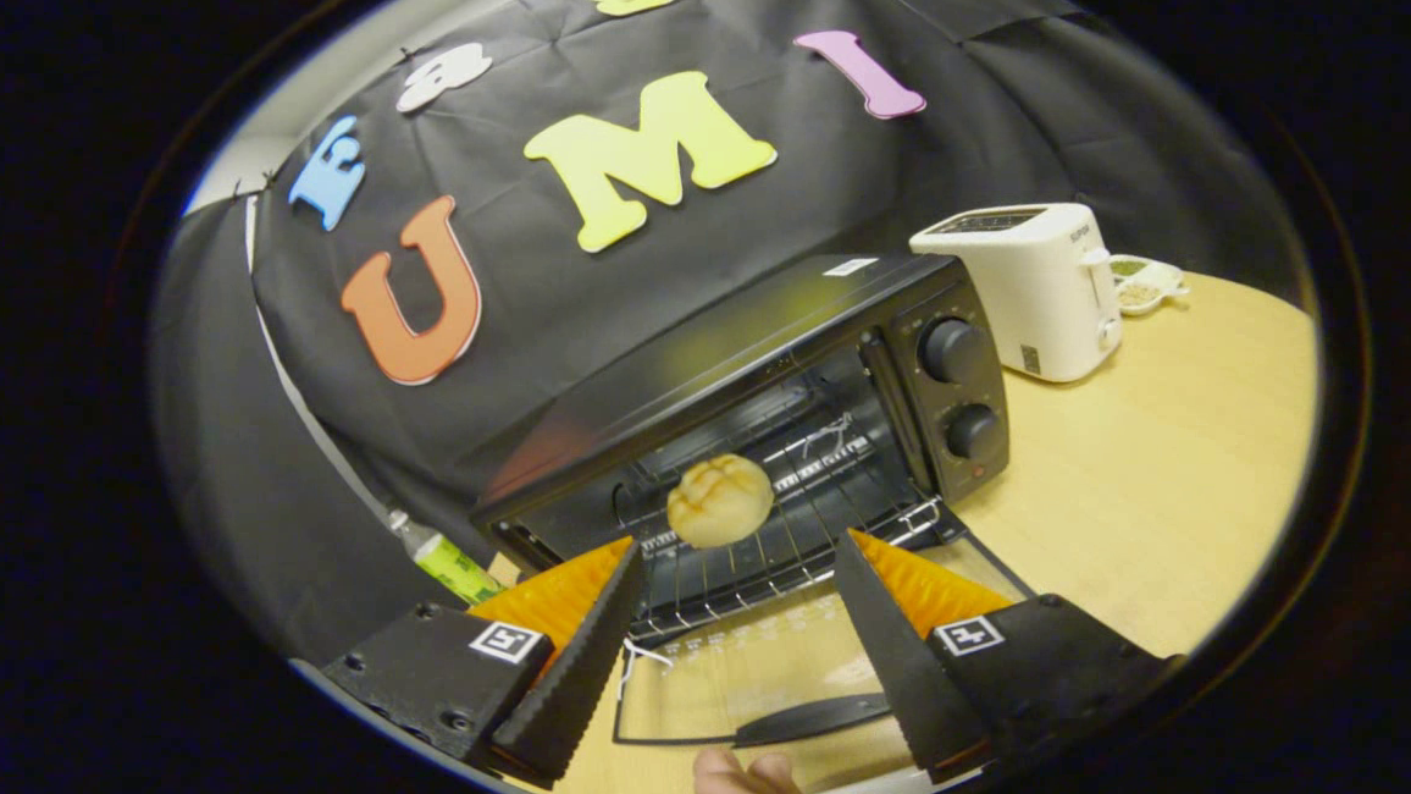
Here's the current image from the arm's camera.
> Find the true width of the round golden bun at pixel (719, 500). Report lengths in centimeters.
about 6.6 centimeters
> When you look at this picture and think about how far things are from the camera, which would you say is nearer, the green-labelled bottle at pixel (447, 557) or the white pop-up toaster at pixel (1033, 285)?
the white pop-up toaster
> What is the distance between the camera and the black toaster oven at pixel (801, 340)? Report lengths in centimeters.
about 17.3 centimeters
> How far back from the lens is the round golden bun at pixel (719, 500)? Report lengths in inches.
about 8.7 inches
